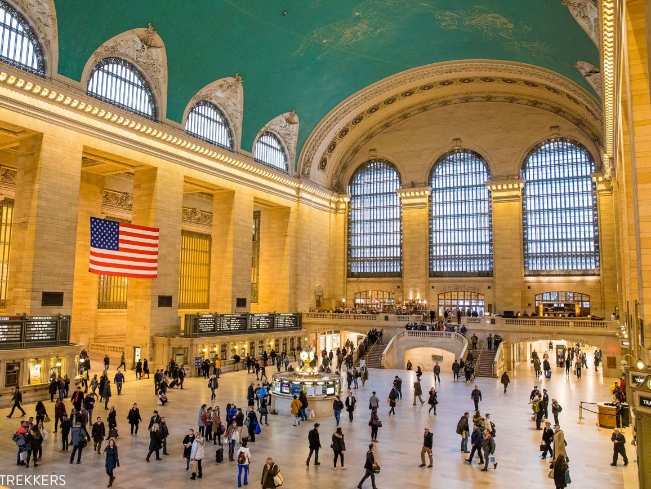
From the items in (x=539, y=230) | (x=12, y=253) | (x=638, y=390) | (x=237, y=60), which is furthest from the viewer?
(x=539, y=230)

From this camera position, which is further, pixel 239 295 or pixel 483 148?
pixel 483 148

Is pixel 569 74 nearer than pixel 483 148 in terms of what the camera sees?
Yes

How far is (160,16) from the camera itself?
76.0 feet

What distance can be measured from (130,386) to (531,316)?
925 inches

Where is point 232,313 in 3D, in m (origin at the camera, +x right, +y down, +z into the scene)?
(-5.40, 3.98, 29.09)

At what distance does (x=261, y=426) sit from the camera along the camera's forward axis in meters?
14.7

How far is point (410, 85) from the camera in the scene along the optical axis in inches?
1413

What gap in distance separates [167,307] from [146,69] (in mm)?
11853

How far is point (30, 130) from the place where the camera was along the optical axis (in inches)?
781

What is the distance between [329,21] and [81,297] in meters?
20.1

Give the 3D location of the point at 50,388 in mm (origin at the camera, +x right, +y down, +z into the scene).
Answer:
(-9366, 4889, 16965)

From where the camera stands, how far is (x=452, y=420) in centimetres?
1573

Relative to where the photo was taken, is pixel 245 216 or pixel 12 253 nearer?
pixel 12 253

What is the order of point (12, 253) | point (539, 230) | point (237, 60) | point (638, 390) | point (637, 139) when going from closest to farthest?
point (638, 390)
point (637, 139)
point (12, 253)
point (237, 60)
point (539, 230)

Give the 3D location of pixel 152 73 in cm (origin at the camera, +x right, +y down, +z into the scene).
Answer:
(-865, -852, 2500)

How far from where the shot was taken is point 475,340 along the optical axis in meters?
28.4

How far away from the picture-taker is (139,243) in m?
23.2

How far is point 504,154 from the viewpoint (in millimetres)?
37464

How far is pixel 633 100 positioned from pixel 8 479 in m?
14.6

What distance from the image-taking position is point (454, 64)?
33.2m

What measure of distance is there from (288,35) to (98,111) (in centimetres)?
1099

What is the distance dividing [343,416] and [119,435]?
669 cm
